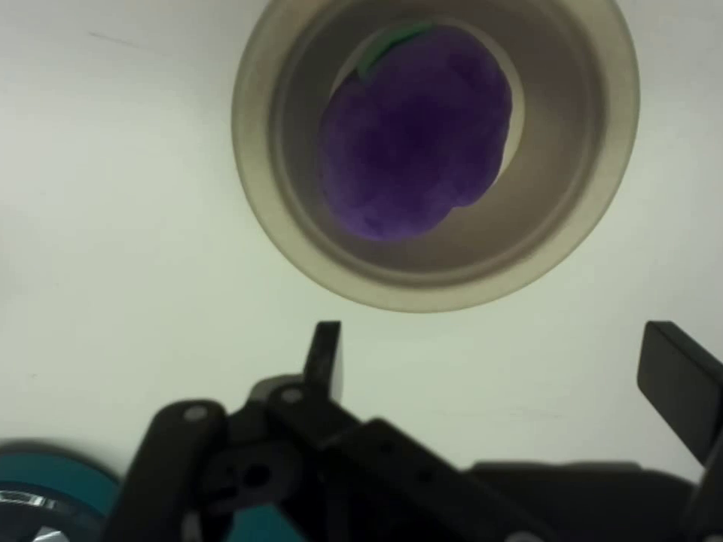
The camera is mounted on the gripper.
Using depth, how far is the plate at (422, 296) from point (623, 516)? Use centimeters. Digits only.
16.9
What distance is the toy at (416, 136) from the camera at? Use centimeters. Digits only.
19.7
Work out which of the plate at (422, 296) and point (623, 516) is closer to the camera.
point (623, 516)
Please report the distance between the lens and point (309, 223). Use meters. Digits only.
0.237
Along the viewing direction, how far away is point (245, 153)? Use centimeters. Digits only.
21.6
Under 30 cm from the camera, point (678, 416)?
Yes
